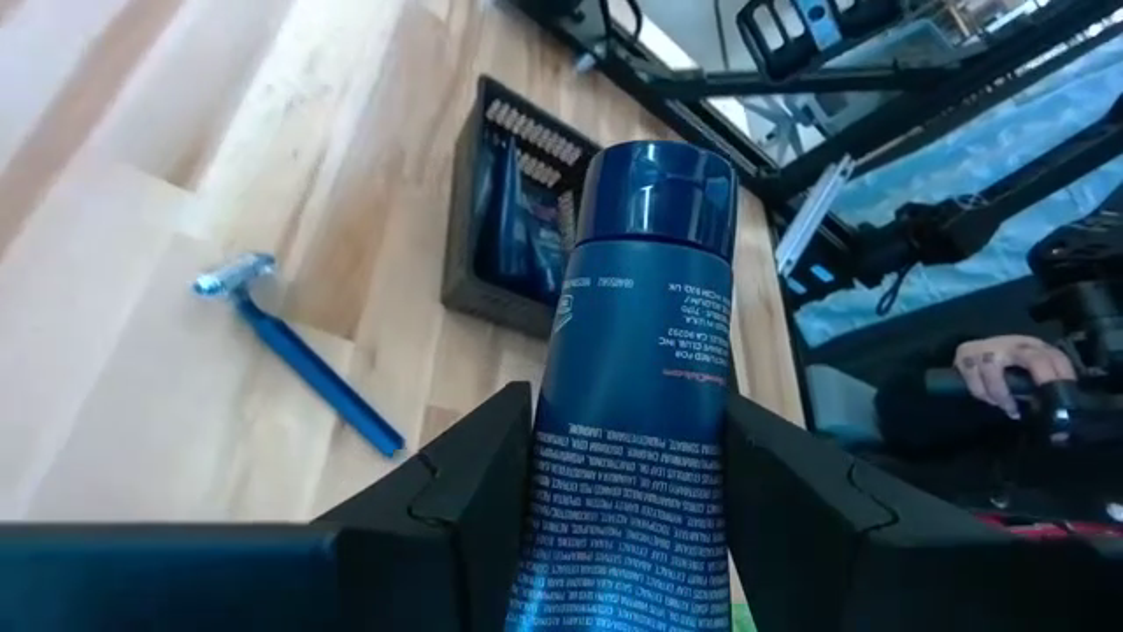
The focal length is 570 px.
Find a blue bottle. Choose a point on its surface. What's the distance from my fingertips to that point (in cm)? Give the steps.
Where the fingertips would meet: pixel (617, 420), depth ≈ 11.0 cm
Blue bottle: pixel (630, 359), depth ≈ 9.0 cm
Ahead = object depth - fingertip depth = 9.0 - 11.0 = -2.0 cm
Right of the fingertips ≈ 0.0 cm
Down from the fingertips ≈ -1.3 cm
Total distance = sqrt(ahead^2 + right^2 + down^2) = sqrt((-2.0)^2 + 0.0^2 + (-1.3)^2) = 2.4 cm
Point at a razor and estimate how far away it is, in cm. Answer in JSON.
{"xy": [297, 344], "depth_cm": 26.4}
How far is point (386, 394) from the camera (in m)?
0.290
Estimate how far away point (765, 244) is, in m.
0.682
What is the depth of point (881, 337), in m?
2.302
